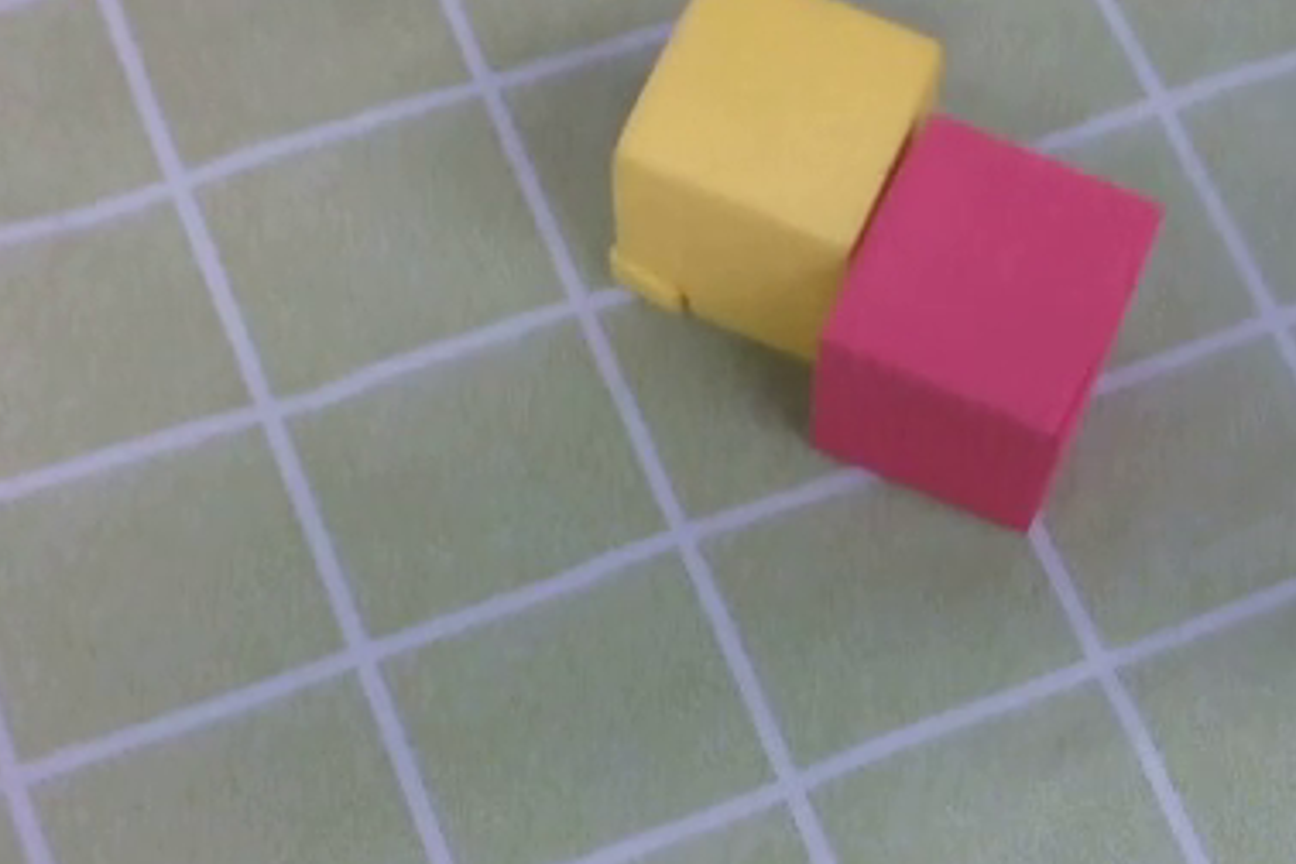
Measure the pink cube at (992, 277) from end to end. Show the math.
Physical span ≈ 5.1 cm
Edge pixels: (906, 486), (1043, 157)
Span in pixels = √((1043 - 906)² + (486 - 157)²) = 356 px
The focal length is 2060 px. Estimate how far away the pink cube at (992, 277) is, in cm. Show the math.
Distance from the camera = focal length · physical span / span in pixels = 2060 · 5.1 / 356 = 29.5 cm
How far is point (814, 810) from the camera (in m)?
0.30
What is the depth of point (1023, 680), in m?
0.30
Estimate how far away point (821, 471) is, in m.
0.31
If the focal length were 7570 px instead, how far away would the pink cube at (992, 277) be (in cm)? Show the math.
Distance from the camera = focal length · physical span / span in pixels = 7570 · 5.1 / 356 = 108.4 cm
